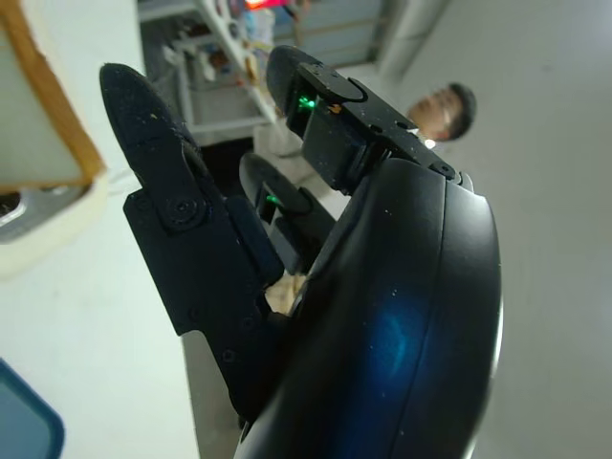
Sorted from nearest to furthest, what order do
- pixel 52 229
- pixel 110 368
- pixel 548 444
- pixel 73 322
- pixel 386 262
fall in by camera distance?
1. pixel 386 262
2. pixel 52 229
3. pixel 73 322
4. pixel 110 368
5. pixel 548 444

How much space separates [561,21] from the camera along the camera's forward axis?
2375 mm

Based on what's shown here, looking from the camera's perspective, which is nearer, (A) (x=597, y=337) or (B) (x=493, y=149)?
(A) (x=597, y=337)

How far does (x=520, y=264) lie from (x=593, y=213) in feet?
2.540

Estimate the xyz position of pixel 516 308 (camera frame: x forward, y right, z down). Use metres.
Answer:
(2.859, 2.217, 0.842)

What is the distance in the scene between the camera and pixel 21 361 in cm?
26.9

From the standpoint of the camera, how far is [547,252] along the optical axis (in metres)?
2.585

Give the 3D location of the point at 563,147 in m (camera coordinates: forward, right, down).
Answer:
(2.437, 2.316, -0.664)

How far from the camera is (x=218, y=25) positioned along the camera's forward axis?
111.7 centimetres

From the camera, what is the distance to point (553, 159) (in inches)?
99.29

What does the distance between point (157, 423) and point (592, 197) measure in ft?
10.491

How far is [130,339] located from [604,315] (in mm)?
3227

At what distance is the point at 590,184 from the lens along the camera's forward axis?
2254mm

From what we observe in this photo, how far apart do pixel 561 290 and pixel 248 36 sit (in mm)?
3169

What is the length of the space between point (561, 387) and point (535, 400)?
1.058 feet

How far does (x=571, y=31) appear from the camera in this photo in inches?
90.87

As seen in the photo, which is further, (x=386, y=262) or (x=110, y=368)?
(x=110, y=368)

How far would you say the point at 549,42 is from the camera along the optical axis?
249.5 cm

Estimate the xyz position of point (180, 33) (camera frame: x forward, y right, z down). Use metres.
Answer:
(2.550, -1.034, -1.703)

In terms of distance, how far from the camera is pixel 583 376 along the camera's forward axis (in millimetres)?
2289

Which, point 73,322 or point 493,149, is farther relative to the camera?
point 493,149

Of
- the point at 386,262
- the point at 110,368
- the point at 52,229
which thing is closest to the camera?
the point at 386,262

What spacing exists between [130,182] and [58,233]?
13.66 inches
